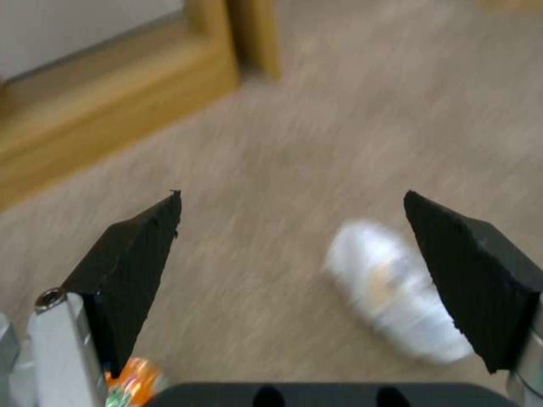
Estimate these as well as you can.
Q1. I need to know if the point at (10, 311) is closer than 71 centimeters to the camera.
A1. yes

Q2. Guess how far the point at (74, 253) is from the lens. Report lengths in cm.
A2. approx. 44.0 centimeters

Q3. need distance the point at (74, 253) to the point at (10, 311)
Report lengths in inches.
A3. approx. 3.7 inches

